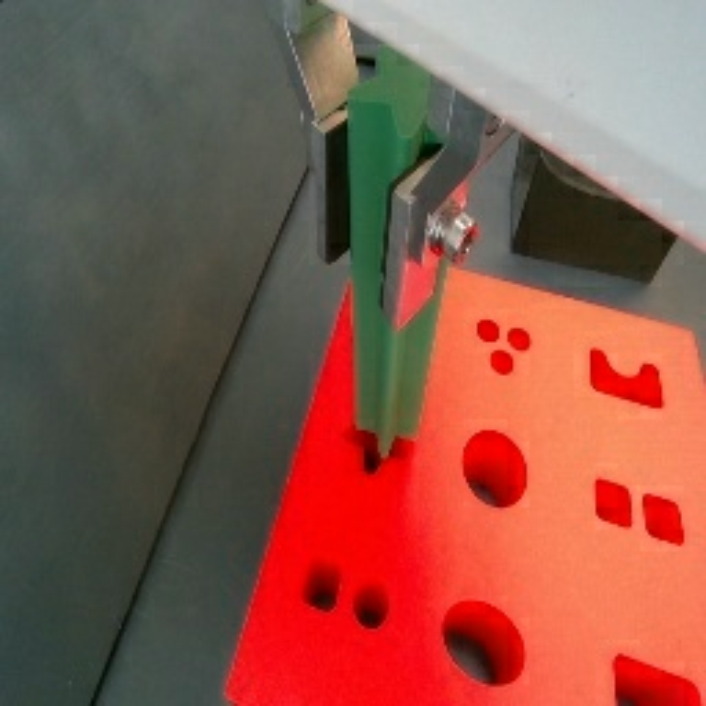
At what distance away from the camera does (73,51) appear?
0.282m

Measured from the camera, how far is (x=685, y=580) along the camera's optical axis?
209mm

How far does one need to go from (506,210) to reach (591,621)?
29.6cm

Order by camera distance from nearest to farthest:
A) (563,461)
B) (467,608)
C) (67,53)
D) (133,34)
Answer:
(467,608) → (563,461) → (67,53) → (133,34)

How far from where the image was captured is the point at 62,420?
0.785 feet

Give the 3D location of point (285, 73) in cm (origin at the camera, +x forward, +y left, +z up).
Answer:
(43.8, 6.0, 21.6)

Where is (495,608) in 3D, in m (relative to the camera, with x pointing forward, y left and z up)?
(0.205, -0.072, -0.090)

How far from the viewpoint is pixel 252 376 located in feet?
1.075

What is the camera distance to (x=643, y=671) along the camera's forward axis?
19.5 centimetres

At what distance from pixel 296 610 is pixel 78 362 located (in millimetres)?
166

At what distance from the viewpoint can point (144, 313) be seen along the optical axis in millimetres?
286

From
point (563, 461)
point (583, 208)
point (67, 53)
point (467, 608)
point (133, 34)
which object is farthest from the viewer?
point (583, 208)

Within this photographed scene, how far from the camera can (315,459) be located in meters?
0.241

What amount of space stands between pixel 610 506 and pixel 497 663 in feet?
0.298

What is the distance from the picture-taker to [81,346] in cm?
25.3

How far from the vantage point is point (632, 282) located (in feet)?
1.217

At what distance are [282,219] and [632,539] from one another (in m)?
0.318

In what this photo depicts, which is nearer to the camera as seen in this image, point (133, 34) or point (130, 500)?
point (130, 500)

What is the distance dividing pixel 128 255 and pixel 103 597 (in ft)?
0.519

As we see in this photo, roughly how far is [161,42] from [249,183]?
10.2 cm

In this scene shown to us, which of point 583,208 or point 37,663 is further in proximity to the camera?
point 583,208

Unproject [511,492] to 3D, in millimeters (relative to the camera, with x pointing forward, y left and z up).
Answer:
(250, -97, -60)

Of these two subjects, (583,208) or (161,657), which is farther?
(583,208)
